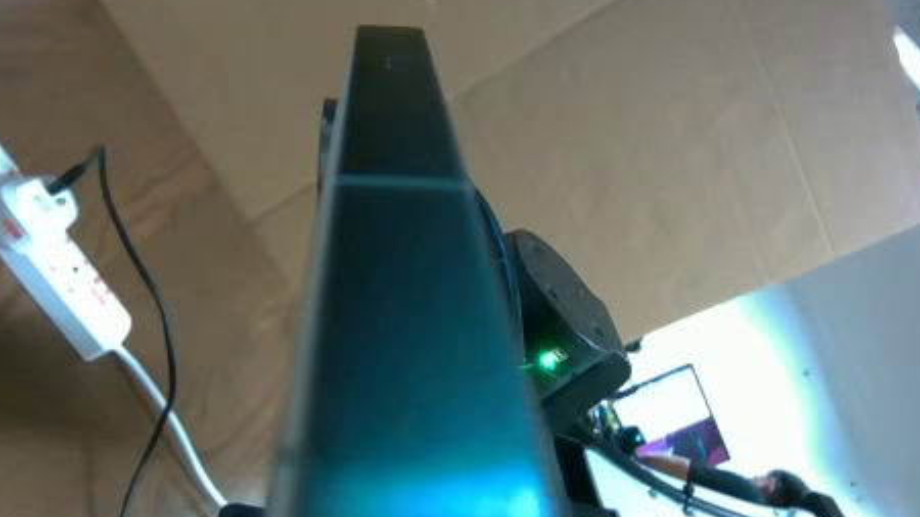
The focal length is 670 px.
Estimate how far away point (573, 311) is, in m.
0.239
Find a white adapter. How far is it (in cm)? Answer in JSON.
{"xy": [21, 217], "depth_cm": 49.5}
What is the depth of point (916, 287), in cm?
310.5
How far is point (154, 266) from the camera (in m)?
0.704
